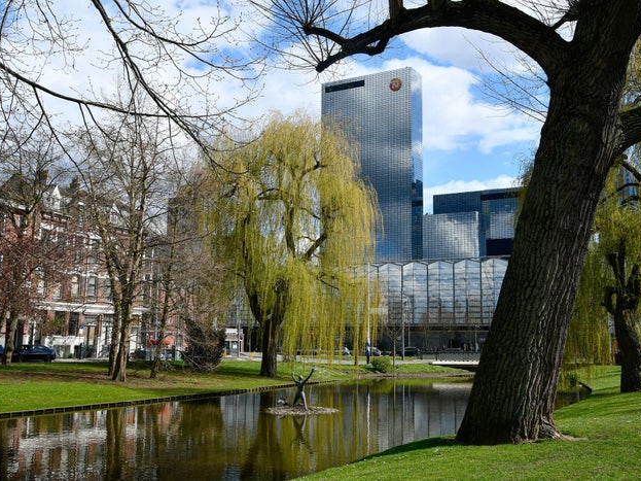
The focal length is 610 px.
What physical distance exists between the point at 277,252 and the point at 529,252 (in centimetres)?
2049

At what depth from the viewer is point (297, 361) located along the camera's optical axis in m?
40.6

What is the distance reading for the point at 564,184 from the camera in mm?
7213

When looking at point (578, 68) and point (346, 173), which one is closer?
point (578, 68)

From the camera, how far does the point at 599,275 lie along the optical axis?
18058 mm

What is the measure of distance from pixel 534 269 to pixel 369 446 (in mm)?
7398

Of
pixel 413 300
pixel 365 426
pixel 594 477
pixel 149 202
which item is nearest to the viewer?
pixel 594 477

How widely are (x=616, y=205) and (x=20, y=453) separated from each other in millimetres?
16407

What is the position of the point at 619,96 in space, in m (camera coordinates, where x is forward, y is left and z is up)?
(7.18, -3.52, 1.69)

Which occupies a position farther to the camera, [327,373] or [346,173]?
[327,373]

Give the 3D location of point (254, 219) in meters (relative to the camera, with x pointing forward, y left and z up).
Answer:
(27.49, 2.94, 0.92)

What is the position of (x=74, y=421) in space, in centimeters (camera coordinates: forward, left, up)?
(1552, 617, -454)

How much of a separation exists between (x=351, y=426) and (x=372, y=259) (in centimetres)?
1284

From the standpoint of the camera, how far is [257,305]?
2852cm

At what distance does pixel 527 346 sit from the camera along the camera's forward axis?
7.32m

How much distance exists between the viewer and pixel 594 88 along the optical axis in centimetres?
707

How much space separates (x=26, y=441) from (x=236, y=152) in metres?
15.6

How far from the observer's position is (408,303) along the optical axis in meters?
73.5

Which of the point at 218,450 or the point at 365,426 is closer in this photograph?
the point at 218,450

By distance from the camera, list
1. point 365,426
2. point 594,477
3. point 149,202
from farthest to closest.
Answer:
point 149,202
point 365,426
point 594,477

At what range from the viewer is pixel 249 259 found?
27.4 m

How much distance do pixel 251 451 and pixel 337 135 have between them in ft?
63.9

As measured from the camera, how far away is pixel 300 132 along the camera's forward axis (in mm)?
28502
